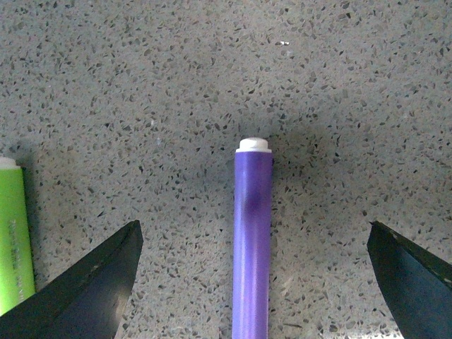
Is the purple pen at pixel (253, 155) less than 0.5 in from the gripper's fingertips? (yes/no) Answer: No
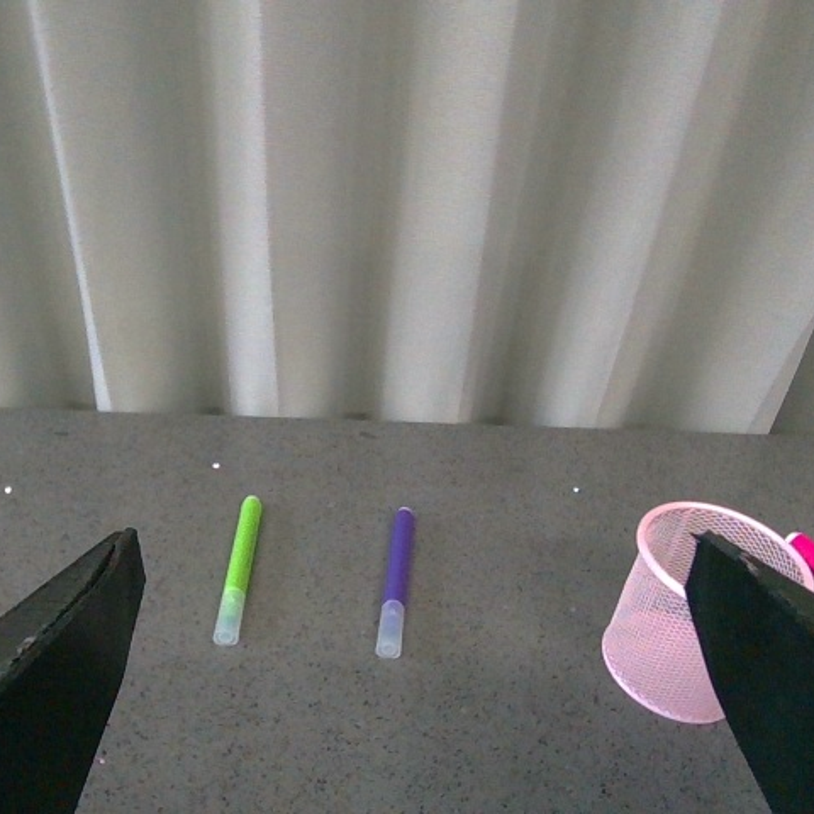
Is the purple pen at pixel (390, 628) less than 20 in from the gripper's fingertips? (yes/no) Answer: Yes
